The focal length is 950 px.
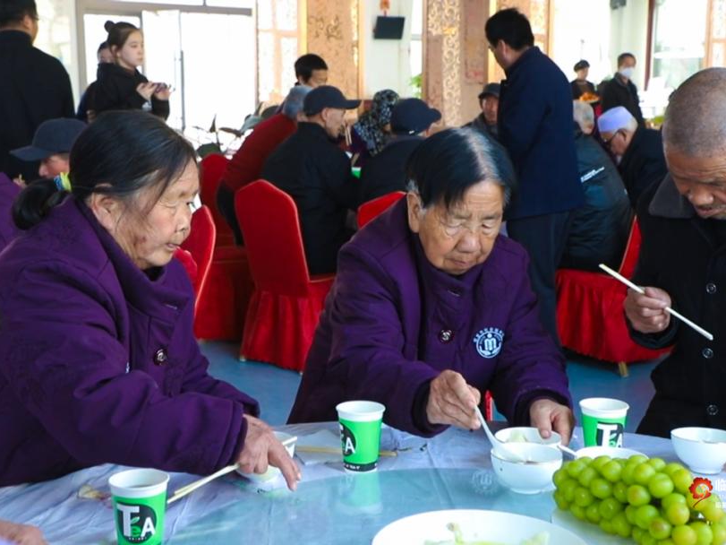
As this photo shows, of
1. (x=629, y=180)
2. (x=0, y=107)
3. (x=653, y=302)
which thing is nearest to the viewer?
(x=653, y=302)

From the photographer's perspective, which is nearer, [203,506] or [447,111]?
[203,506]

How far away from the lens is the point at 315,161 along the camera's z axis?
4.70 metres

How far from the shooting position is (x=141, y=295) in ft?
5.05

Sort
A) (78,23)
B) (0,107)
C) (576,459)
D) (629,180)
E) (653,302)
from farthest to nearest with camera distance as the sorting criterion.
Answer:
(78,23), (629,180), (0,107), (653,302), (576,459)

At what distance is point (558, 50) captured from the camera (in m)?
13.2

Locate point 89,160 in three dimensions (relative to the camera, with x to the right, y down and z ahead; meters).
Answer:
(-0.45, -0.18, 1.55)

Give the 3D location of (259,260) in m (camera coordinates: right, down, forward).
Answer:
(-0.49, -0.06, 4.51)

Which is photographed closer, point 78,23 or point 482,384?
point 482,384

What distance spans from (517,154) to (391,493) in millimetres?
2923

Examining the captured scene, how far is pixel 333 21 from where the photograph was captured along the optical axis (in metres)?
11.4

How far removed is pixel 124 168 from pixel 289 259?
2810 millimetres

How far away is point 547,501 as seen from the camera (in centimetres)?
140

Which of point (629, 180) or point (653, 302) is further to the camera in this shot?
point (629, 180)

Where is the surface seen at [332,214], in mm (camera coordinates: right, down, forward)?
(-153, -290, 4766)

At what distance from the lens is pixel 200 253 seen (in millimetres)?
3013

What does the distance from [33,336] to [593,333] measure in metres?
3.49

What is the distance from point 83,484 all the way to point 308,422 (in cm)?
61

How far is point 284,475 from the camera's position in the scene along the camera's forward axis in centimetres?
141

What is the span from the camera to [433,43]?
7.80 metres

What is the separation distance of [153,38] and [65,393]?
37.9 ft

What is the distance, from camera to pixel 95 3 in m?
11.8

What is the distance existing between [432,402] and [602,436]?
287mm
